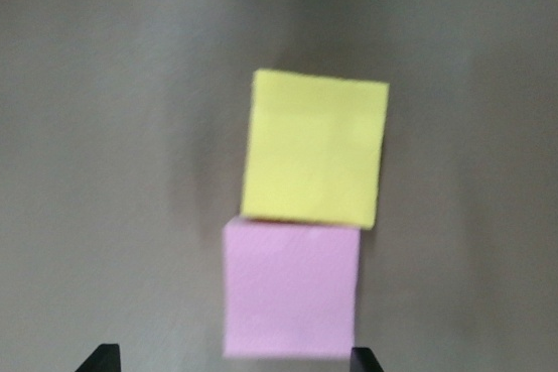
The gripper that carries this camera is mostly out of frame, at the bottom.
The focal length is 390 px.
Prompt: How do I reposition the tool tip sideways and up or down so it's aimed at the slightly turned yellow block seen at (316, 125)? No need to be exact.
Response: 3 centimetres to the right and 10 centimetres up to line up with the slightly turned yellow block seen at (316, 125).

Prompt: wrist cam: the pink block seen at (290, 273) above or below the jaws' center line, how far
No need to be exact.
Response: 4 centimetres up in the tool frame.

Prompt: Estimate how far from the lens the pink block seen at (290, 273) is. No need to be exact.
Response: That's 17 centimetres.

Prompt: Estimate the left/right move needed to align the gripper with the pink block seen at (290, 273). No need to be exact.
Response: Estimate: 2 centimetres to the right.

